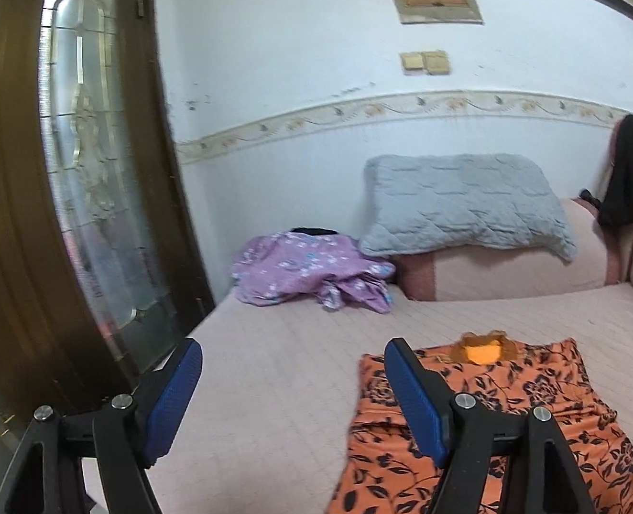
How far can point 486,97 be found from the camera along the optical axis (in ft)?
2.646

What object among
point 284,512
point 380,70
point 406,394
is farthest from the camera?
point 380,70

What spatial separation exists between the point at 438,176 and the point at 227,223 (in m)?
0.901

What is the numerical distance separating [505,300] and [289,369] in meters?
0.609

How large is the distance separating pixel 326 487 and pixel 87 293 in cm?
85.2

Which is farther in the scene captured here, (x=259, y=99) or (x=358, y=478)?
(x=259, y=99)

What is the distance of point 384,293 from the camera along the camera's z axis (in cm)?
73.9

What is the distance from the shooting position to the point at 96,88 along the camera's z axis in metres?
0.689

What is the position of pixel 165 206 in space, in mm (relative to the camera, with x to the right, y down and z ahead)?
(-607, -210, 1062)

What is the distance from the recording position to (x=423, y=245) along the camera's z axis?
0.722m

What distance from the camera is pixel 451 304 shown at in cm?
73.9

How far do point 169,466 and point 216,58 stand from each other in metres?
1.373

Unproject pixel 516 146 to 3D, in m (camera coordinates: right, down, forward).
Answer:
(0.739, -0.403, 0.833)

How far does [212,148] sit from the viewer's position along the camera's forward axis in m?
1.153

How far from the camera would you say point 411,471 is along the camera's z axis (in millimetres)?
305

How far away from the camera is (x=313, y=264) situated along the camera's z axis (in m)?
0.803

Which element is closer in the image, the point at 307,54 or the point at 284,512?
the point at 284,512

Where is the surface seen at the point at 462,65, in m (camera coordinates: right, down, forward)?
(0.538, -0.681, 0.789)

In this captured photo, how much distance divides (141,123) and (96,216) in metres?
0.431

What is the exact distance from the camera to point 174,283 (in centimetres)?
110.2

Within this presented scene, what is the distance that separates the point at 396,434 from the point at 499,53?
1.206 m

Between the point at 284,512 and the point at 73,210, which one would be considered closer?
the point at 284,512

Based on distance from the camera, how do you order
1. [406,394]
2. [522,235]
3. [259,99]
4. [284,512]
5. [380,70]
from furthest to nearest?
[259,99] > [380,70] > [522,235] > [284,512] > [406,394]
